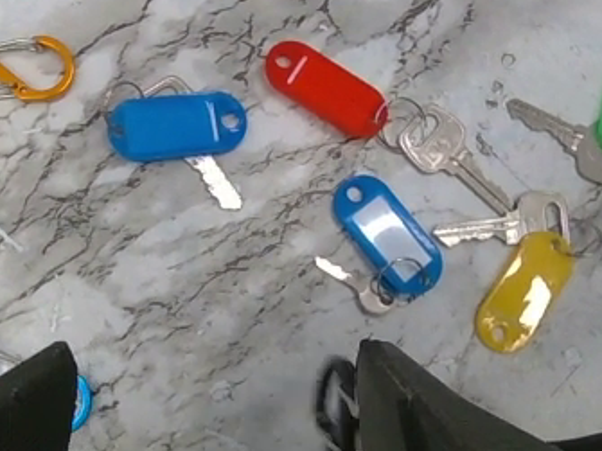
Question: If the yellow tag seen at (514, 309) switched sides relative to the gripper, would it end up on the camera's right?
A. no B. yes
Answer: A

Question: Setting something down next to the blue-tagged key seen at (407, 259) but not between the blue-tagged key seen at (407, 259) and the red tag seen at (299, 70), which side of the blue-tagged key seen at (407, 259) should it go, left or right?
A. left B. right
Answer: B

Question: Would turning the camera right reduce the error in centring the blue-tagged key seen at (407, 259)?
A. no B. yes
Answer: B

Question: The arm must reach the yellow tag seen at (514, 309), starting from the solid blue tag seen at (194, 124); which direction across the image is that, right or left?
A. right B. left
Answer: A

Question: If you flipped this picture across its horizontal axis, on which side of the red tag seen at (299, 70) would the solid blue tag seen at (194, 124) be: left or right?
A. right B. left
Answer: B

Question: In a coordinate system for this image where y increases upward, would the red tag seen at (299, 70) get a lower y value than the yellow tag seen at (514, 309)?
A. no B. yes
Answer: A

